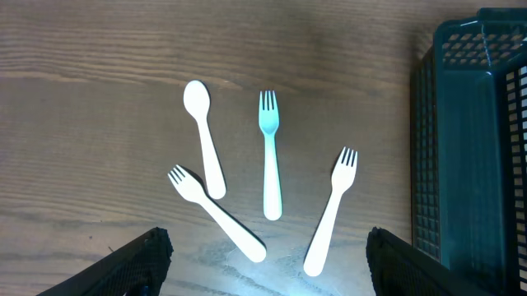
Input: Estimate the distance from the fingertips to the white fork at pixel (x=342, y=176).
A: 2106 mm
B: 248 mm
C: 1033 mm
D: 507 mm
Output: B: 248 mm
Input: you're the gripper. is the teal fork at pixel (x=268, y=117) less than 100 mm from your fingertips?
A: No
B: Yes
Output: A: No
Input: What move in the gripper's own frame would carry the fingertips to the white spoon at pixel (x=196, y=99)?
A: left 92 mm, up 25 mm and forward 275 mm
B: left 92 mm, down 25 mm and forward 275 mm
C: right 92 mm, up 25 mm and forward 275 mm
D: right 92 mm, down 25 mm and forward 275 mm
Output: B: left 92 mm, down 25 mm and forward 275 mm
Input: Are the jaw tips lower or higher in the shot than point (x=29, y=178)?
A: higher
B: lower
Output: B: lower
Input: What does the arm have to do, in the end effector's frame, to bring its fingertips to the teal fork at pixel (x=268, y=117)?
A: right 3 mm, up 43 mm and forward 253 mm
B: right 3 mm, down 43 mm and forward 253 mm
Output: B: right 3 mm, down 43 mm and forward 253 mm
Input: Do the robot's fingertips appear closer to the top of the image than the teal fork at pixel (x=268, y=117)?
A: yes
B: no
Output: B: no
